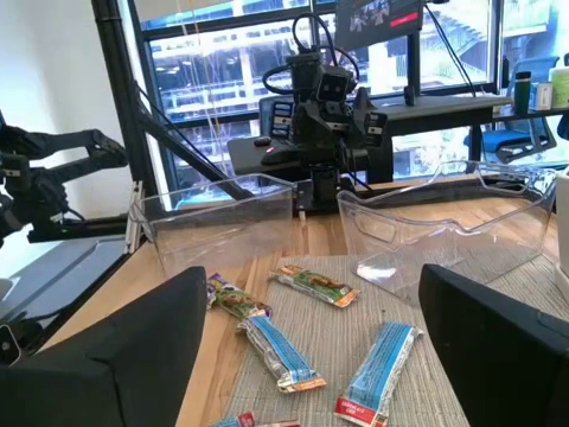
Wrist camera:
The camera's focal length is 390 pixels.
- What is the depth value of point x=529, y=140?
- Somewhere near 304.3 centimetres.
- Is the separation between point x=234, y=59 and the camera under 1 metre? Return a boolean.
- False
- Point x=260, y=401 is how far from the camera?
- Roughly 32.5 centimetres from the viewpoint.
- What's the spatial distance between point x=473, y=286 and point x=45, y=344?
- Around 50.0 centimetres, point to point.
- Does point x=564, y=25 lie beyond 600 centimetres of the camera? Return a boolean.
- False
